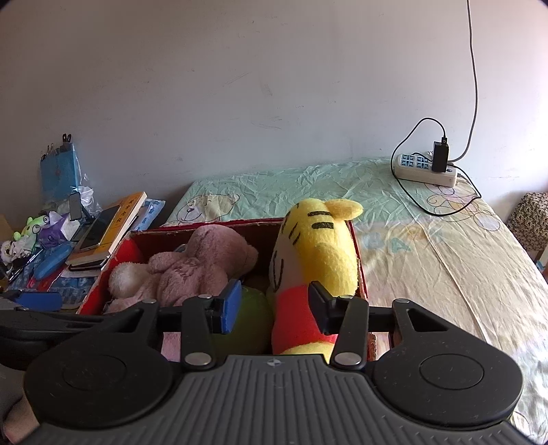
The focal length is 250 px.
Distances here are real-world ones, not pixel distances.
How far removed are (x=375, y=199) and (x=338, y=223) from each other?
0.372 m

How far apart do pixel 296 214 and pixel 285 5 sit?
0.567m

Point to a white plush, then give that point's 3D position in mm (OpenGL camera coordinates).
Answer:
(126,277), at (-161, -60, -236)

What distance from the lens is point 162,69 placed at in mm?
548

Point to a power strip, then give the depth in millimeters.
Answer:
(425, 169), 535 millimeters

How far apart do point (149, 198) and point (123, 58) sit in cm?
46.9

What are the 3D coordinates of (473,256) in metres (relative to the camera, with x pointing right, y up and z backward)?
(0.342, -0.060, -0.340)

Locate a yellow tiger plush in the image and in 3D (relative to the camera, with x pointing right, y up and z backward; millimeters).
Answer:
[315,260], at (28, -27, -176)

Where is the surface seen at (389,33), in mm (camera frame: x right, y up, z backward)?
(289, 479, -467)

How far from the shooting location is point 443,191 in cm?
50.7

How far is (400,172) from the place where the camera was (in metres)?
0.571

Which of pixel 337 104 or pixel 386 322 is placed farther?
pixel 337 104

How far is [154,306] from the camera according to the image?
0.272 feet

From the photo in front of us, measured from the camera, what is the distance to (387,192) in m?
0.540

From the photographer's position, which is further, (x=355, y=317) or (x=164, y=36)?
(x=164, y=36)

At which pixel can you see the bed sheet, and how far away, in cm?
(428, 246), 38.3 cm

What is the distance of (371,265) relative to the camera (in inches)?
14.88

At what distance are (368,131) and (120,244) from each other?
638 millimetres

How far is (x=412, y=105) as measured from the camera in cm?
57.8

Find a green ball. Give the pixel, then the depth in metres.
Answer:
(249, 318), 0.220 metres

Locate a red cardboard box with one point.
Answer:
(360, 270)

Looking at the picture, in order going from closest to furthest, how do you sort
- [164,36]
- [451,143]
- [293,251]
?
[293,251]
[164,36]
[451,143]

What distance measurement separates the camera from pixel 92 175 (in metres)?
0.731
